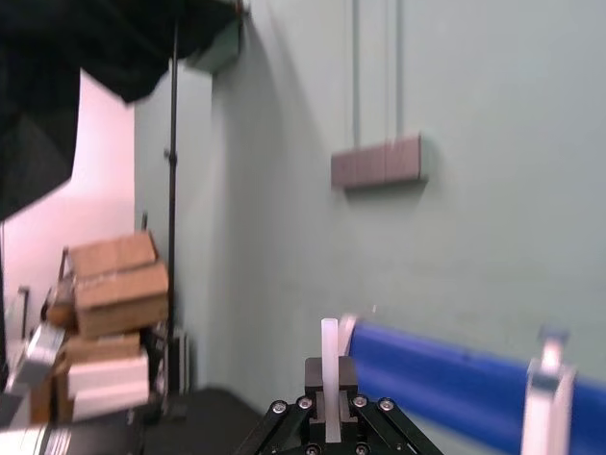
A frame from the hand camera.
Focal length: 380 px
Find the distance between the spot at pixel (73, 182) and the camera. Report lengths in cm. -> 236cm
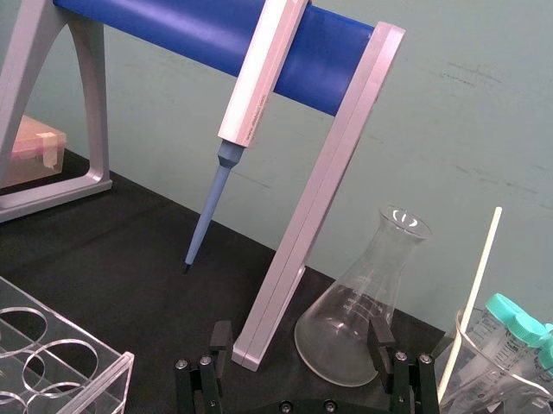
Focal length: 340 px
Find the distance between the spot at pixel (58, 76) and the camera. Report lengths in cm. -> 82cm
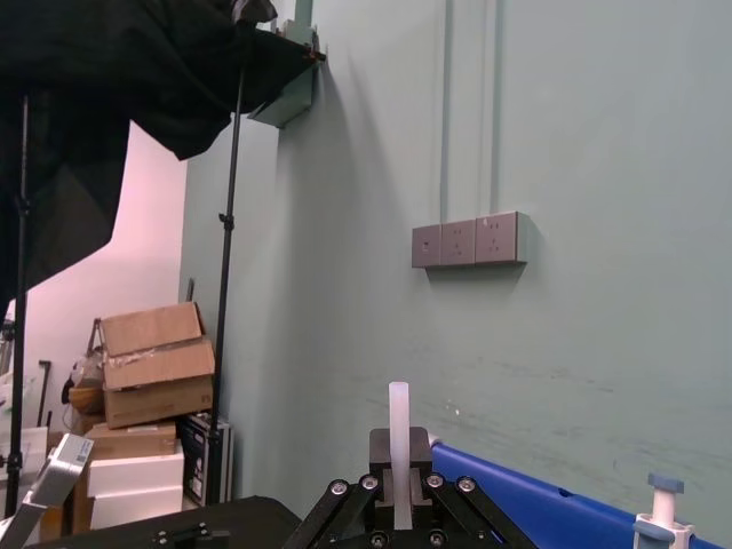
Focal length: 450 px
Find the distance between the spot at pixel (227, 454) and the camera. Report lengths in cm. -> 170cm
